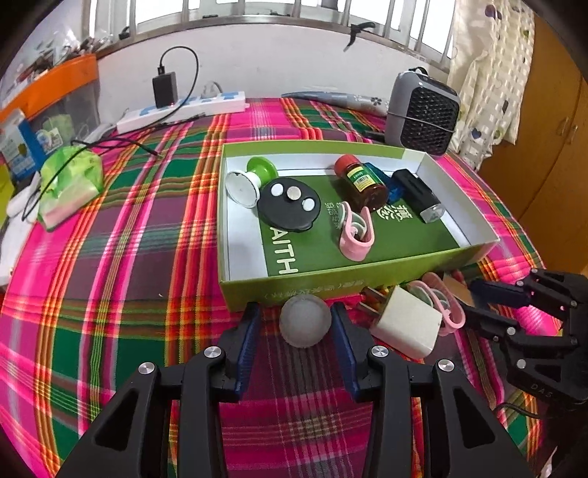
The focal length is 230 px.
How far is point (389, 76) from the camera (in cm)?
50.2
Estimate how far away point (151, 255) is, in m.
0.146
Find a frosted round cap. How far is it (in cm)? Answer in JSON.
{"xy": [305, 322], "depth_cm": 11.1}
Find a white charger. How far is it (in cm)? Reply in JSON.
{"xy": [406, 324], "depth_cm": 11.3}
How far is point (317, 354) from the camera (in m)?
0.118
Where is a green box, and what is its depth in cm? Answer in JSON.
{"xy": [368, 283], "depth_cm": 13.3}
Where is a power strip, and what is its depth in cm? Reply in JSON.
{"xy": [184, 110], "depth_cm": 30.7}
